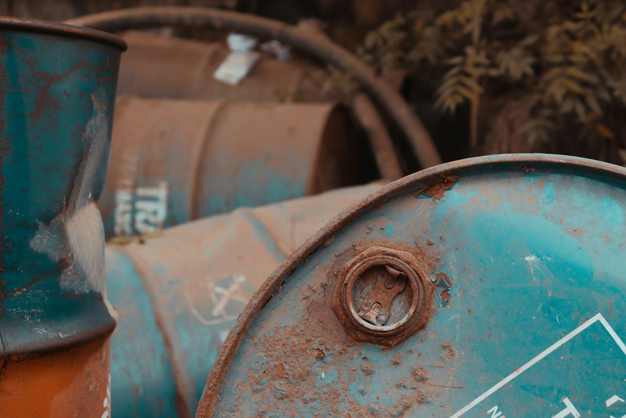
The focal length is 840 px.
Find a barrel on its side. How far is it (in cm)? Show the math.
Position in the image: (219, 158)
Opposite edges: (108, 175), (352, 139)
Apparent span = sqrt((352 - 108)^2 + (175 - 139)^2) = 247 px
Real span: about 56.0 cm
Depth = focal length * real span / apparent span = 840 * 56.0 / 247 = 190.4 cm
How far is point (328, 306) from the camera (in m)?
1.09
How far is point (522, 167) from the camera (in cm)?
109.9
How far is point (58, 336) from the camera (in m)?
1.13
